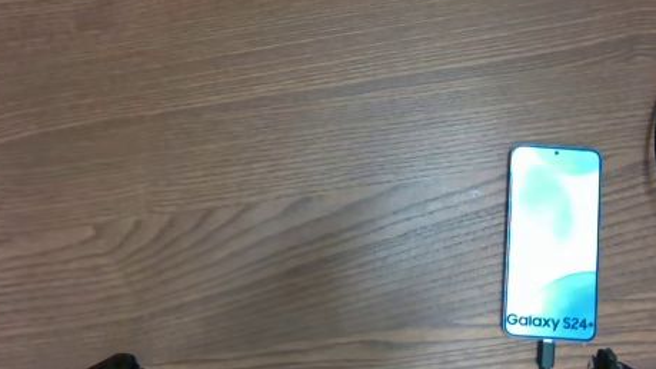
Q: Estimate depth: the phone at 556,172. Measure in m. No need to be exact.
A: 0.39 m
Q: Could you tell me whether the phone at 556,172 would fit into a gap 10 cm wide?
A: yes
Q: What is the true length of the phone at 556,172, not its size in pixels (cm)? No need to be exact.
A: 16 cm
